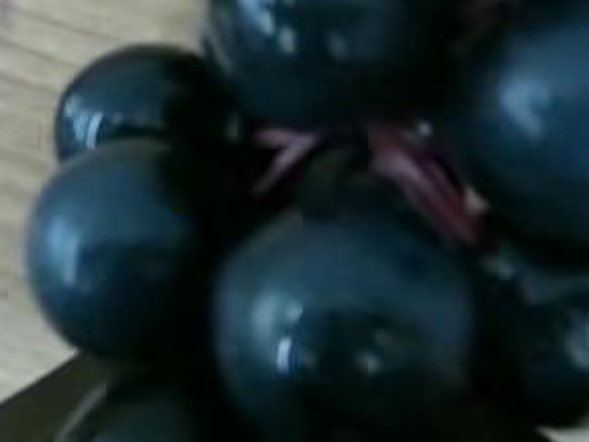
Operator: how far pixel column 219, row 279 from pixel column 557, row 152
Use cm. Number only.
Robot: 3.3
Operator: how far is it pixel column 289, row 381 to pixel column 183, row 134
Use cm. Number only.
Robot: 3.2
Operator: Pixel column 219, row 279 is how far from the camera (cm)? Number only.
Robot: 7.5
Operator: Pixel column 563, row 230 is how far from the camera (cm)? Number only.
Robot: 7.6
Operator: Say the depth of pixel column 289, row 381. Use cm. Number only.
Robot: 6.8
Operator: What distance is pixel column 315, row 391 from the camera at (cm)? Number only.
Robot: 6.8
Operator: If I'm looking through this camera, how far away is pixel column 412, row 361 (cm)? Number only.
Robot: 6.8
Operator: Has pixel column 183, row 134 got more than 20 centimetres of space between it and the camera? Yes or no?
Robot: No
